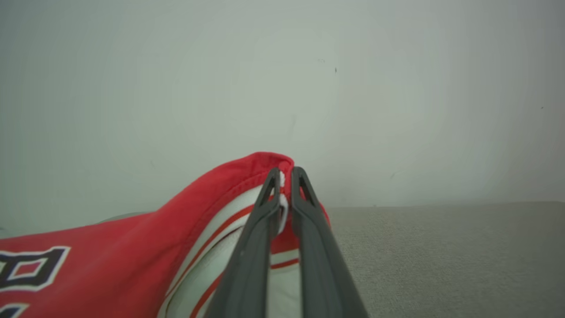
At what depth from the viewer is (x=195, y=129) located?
47.8 cm

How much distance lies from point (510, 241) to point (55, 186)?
0.92 m

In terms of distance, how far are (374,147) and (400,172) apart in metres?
0.10

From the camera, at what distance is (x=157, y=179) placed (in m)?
0.51

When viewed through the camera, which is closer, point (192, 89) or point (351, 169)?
point (192, 89)

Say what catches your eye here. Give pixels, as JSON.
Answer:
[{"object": "garment", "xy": [132, 252]}]

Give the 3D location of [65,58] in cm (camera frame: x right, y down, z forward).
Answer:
(-42.5, -18.9, 40.4)

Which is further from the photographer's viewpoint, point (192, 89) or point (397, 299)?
point (192, 89)

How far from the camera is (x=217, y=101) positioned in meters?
0.46

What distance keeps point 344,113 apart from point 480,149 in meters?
0.37

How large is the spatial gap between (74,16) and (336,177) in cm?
64.2

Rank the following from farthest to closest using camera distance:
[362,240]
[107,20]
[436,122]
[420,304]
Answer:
[436,122], [107,20], [362,240], [420,304]

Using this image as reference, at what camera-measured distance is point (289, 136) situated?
490 millimetres

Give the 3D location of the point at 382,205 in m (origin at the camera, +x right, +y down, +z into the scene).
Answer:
(0.264, 0.137, 0.557)

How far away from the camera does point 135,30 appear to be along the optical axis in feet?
1.37

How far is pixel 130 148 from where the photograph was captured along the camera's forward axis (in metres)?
0.49

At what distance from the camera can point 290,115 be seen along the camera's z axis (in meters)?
0.48

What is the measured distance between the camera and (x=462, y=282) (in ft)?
0.73
